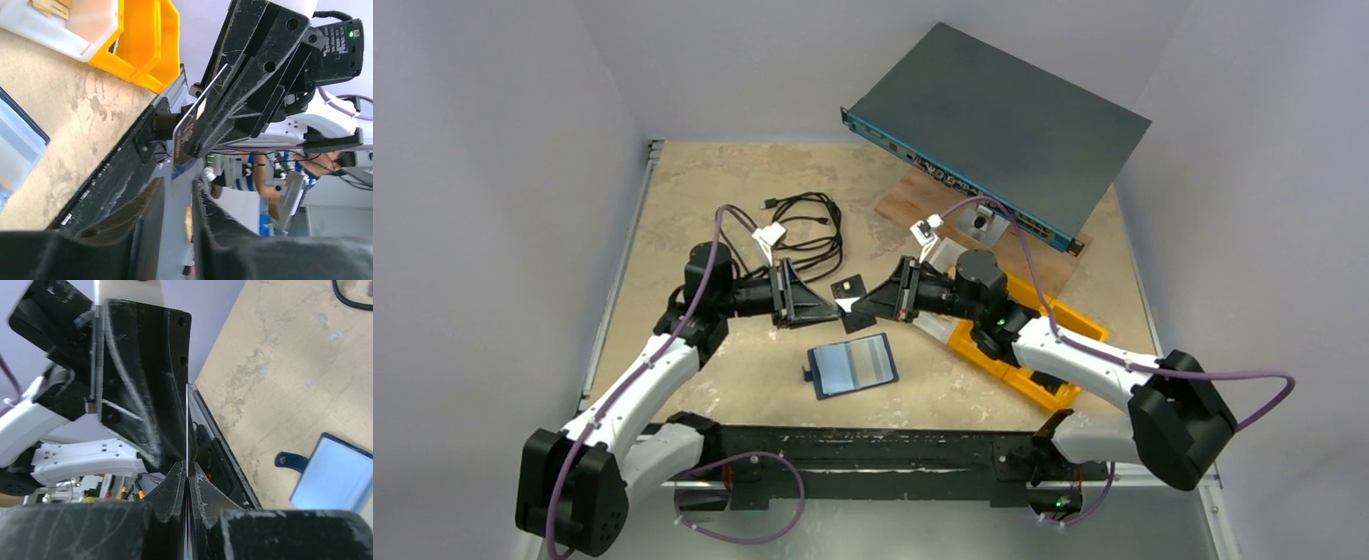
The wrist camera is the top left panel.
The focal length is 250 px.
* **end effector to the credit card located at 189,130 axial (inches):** 1.2
